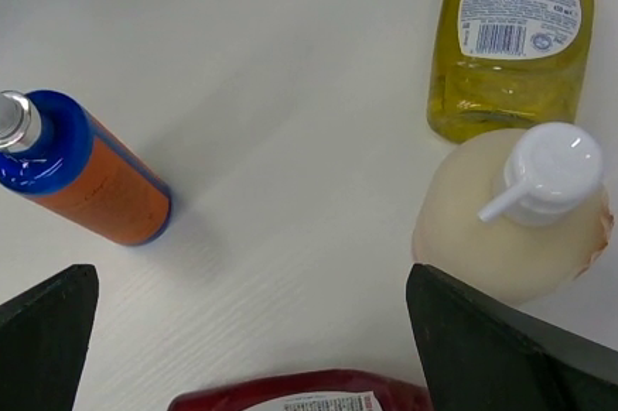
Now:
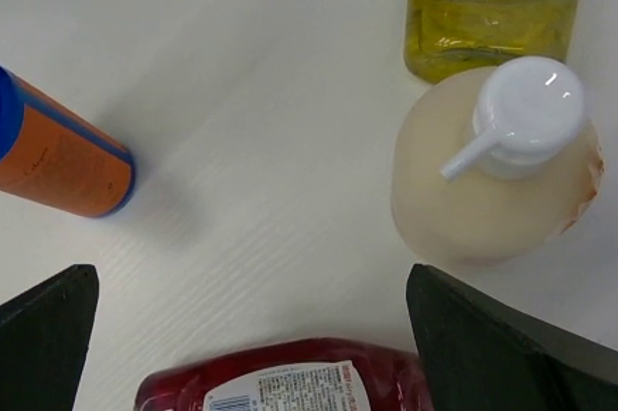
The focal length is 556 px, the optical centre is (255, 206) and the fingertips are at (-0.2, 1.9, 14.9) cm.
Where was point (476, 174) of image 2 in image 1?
[504, 220]
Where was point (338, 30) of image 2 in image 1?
[366, 88]
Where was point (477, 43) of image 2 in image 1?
[494, 107]
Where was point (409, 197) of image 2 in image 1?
[437, 239]
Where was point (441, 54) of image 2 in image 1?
[461, 115]
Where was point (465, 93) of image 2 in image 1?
[496, 151]
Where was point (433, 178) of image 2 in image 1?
[463, 223]
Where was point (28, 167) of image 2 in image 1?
[89, 193]
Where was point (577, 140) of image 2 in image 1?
[594, 195]
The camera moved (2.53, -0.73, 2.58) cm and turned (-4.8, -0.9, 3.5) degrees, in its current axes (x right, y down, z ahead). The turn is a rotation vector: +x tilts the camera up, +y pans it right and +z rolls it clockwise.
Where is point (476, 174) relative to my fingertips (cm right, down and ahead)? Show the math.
Same point in image 1: (504, 220)
Lens distortion: small
Corrected for the turn = (504, 220) rotated by (4.8, 0.9, -3.5) degrees = (514, 158)
Shift in x = 514 - 476 = 38 px
Pixels from centre = 514 - 255 = 259 px
Depth = (focal length * move right - pixels from centre * move ahead) / shift = (556 * 2.53 - 259 * 2.58) / 38 = (1406.68 - 668.22) / 38 = 738.46 / 38 = 19.4 cm
Right of the camera = (x - centre x) * depth / focal length = (476 - 255) * 19.4 / 556 = 7.7 cm
Down from the camera = (y - centre y) * depth / focal length = (174 - 206) * 19.4 / 556 = -1.1 cm
From the fingertips = (right, down, depth) - fingertips = (7.7, -1.1, 19.4) - (-0.2, 1.9, 14.9) = (7.9, -3.0, 4.5) cm
If I closed now, would that point be between the fingertips? no
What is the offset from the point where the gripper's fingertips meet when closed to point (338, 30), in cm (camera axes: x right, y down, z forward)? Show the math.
Same point in image 1: (366, 88)
Lens distortion: small
Corrected for the turn = (366, 88) rotated by (4.8, 0.9, -3.5) degrees = (369, 31)
Shift in x = 369 - 338 = 31 px
Pixels from centre = 369 - 255 = 114 px
Depth = (focal length * move right - pixels from centre * move ahead) / shift = (556 * 2.53 - 114 * 2.58) / 31 = (1406.68 - 294.12) / 31 = 1112.56 / 31 = 35.9 cm
Right of the camera = (x - centre x) * depth / focal length = (338 - 255) * 35.9 / 556 = 5.4 cm
Down from the camera = (y - centre y) * depth / focal length = (30 - 206) * 35.9 / 556 = -11.4 cm
From the fingertips = (right, down, depth) - fingertips = (5.4, -11.4, 35.9) - (-0.2, 1.9, 14.9) = (5.6, -13.3, 21.0) cm
If I closed now, would that point be between the fingertips? no
